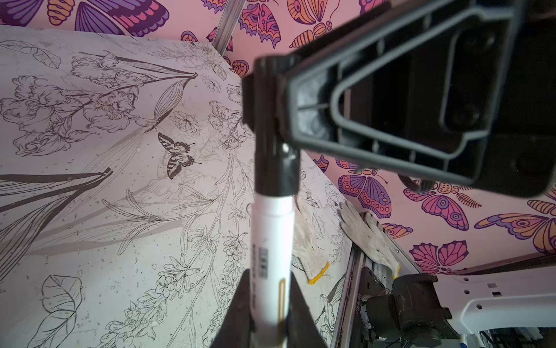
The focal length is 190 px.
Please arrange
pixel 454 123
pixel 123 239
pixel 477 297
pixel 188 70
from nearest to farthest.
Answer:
pixel 454 123, pixel 123 239, pixel 477 297, pixel 188 70

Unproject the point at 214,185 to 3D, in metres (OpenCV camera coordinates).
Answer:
(-0.099, 0.028, 0.366)

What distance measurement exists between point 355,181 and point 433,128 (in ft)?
1.998

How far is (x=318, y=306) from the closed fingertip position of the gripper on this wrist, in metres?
0.335

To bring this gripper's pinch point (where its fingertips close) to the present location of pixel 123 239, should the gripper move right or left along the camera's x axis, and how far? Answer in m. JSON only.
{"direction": "left", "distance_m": 0.181}

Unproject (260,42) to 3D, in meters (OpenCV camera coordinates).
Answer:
(-0.019, -0.376, 0.618)

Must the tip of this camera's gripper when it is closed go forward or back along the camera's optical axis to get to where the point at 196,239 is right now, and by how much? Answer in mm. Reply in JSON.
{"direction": "forward", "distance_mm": 203}

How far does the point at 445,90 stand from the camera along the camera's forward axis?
0.216 ft

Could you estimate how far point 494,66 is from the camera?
61 millimetres

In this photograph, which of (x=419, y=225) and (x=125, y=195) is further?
(x=419, y=225)

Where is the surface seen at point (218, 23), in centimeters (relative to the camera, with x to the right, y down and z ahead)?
(-15.4, -43.7, 62.4)

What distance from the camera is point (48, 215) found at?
0.220 meters

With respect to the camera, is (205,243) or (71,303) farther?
(205,243)

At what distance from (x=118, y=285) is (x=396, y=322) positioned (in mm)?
433

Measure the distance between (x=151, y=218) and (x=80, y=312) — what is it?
0.361 feet

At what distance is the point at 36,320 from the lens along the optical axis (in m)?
0.180

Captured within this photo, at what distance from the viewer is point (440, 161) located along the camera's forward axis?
0.221 feet

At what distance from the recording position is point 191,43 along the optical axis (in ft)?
1.897

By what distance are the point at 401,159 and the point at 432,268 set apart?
0.792 metres

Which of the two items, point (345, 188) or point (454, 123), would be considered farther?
point (345, 188)

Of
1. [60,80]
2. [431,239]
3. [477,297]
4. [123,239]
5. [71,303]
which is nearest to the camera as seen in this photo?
[71,303]

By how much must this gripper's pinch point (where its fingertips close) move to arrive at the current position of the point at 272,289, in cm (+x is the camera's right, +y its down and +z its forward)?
(0.2, -1.6, -3.4)

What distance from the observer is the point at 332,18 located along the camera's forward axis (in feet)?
1.632

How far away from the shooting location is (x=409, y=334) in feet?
1.016

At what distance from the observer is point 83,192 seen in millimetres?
249

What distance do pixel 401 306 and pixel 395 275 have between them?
229mm

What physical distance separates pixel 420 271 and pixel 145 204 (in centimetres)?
79.9
